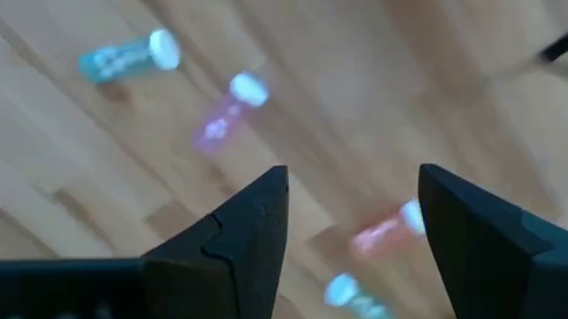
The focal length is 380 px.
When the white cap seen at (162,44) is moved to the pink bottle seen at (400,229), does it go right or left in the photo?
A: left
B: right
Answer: B
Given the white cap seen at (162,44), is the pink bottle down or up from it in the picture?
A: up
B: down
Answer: B
